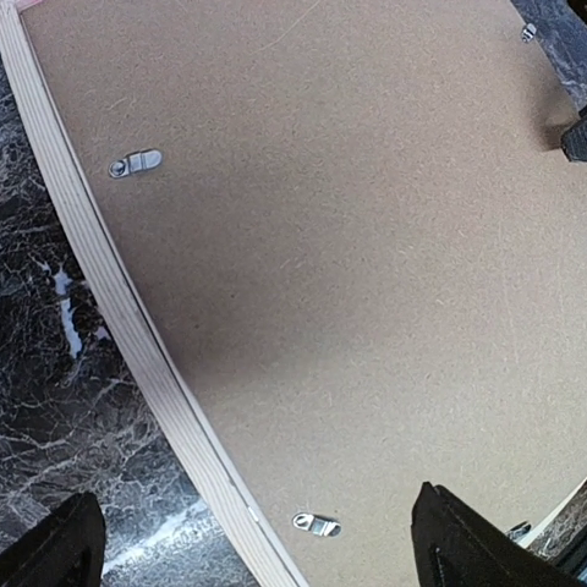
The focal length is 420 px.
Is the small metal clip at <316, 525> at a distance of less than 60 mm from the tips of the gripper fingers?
no
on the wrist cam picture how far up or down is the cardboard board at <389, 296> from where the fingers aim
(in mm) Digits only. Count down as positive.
-8
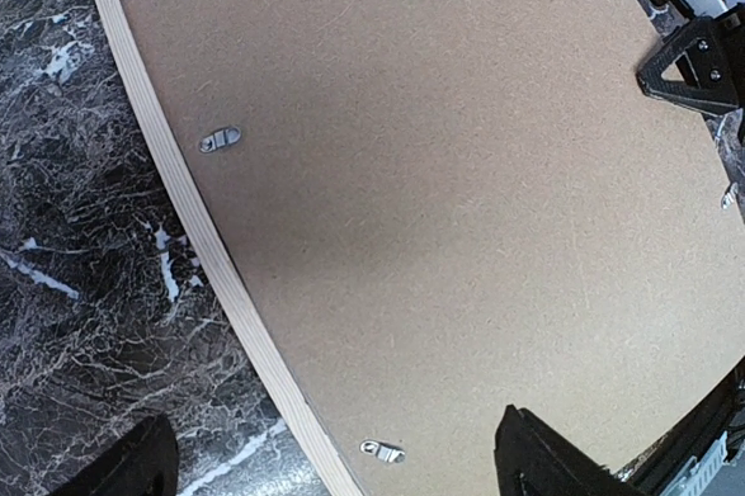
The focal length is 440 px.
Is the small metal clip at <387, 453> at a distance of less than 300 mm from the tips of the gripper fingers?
yes
